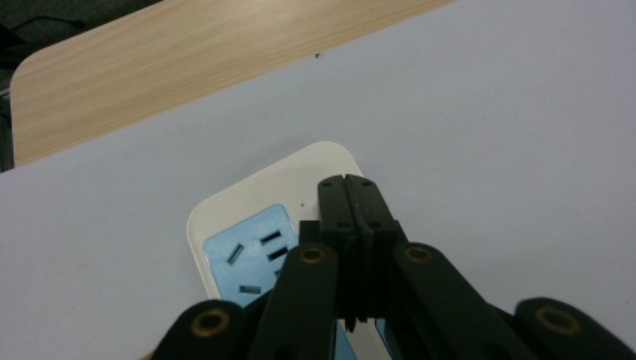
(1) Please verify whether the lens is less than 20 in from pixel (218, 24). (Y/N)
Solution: Y
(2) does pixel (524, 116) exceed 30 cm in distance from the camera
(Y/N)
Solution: N
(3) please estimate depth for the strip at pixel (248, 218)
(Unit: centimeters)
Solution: About 12.3 cm
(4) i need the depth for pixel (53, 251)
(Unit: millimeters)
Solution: About 161 mm
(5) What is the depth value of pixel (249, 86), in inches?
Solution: About 6.8 in
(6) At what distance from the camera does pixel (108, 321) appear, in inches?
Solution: About 5.9 in
